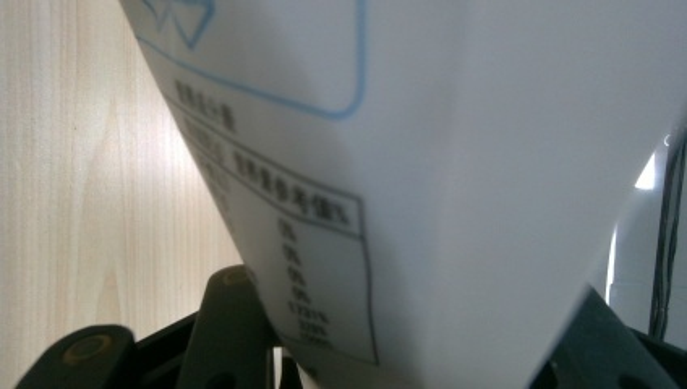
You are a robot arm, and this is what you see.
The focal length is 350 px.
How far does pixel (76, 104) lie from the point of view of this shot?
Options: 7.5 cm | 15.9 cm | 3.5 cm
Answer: 15.9 cm
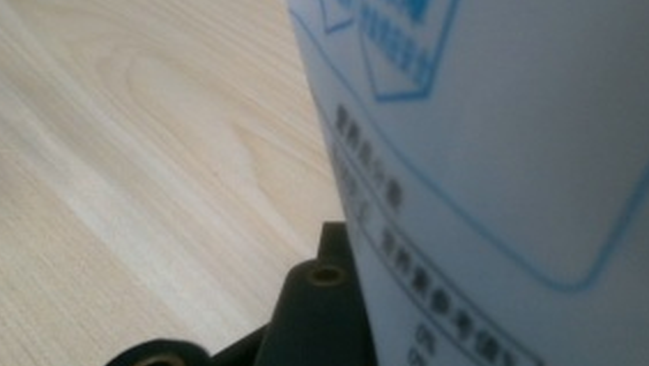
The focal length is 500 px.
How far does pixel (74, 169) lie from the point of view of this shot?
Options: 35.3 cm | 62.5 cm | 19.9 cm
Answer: 19.9 cm
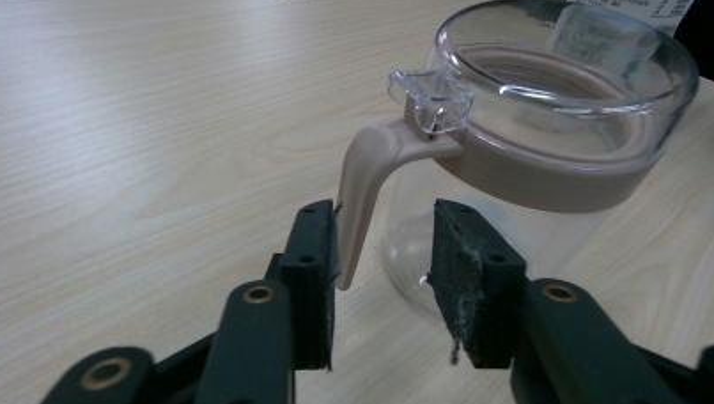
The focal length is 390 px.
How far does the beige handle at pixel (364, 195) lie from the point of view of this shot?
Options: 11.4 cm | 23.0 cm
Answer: 11.4 cm
